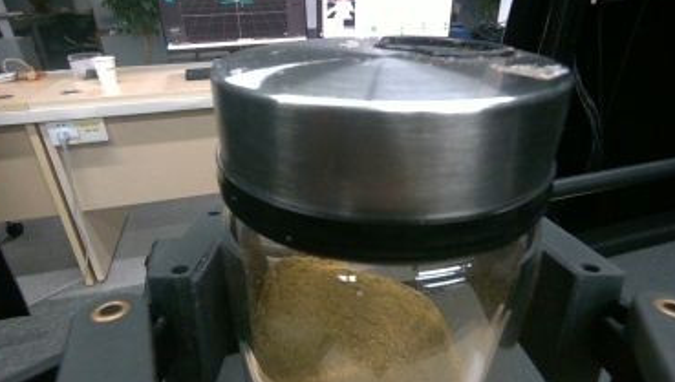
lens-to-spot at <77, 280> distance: 153 cm
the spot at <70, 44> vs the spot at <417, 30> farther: The spot at <70, 44>
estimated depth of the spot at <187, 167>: 138 cm
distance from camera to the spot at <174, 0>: 184 cm
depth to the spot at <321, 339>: 7 cm
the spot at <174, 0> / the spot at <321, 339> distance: 213 cm
